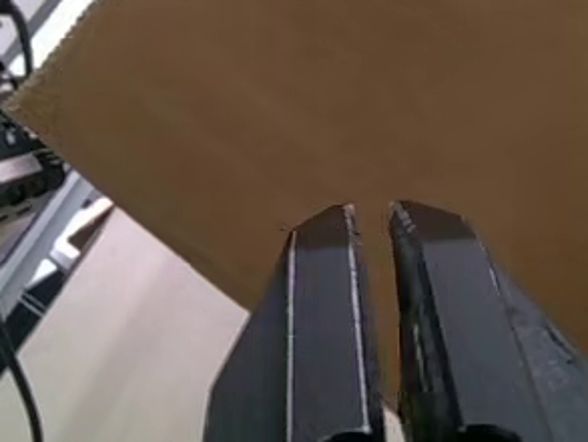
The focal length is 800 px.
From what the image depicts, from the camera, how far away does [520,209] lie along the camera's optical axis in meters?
0.145

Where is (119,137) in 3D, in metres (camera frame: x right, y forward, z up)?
(-0.029, 0.132, 0.014)

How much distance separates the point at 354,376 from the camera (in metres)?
0.067

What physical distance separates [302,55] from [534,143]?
0.047m

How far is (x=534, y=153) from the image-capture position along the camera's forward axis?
14.6 cm

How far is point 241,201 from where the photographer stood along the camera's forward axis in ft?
0.440

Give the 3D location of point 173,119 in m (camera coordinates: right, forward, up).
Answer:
(-0.020, 0.132, 0.017)

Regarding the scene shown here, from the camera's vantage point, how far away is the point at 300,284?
0.077m

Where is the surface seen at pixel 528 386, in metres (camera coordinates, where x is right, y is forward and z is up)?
(0.019, 0.066, -0.014)

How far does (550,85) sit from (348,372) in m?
0.098

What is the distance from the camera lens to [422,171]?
0.141 m

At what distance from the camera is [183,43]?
132mm

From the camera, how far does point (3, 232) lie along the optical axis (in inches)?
12.28

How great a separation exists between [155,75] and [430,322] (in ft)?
0.252

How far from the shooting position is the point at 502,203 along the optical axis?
14.4 centimetres
